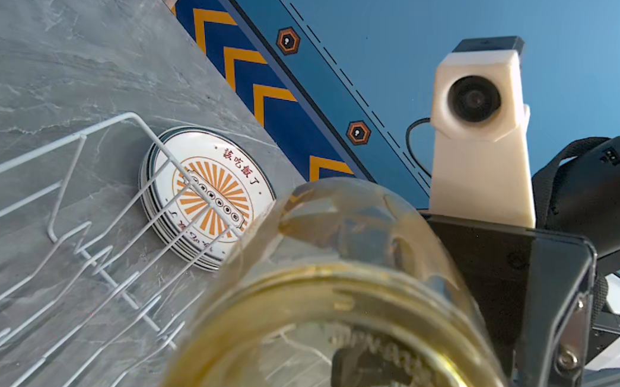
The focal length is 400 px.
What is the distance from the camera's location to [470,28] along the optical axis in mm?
588

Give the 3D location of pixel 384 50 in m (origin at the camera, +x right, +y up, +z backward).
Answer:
(0.124, 0.223, -0.646)

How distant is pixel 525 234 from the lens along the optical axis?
167mm

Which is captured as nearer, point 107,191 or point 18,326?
point 18,326

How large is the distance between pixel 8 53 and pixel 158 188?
203mm

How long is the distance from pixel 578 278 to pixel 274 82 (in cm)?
65.6

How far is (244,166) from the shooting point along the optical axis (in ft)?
1.828

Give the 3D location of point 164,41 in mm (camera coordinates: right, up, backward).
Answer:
(-222, 222, -626)

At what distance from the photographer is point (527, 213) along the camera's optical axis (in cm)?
17.9

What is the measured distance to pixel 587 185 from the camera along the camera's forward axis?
0.223m

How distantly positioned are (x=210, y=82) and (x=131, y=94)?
0.157 metres

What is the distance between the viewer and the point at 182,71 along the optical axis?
62.1 centimetres

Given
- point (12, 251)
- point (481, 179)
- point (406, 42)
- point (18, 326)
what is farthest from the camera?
point (406, 42)

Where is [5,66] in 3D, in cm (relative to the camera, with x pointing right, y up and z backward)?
(-30.7, 12.2, -42.4)

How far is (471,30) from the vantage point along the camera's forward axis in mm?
588

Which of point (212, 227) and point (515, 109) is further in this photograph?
point (212, 227)

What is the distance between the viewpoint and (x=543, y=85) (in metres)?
0.582

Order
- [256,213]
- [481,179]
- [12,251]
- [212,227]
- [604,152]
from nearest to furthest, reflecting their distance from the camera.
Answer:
[481,179] → [604,152] → [12,251] → [212,227] → [256,213]

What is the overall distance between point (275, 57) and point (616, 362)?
62.6cm

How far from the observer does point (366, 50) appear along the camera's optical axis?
0.656 meters

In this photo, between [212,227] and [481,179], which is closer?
[481,179]

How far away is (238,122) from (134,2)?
0.741ft

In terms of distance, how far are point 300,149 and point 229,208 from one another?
0.296m
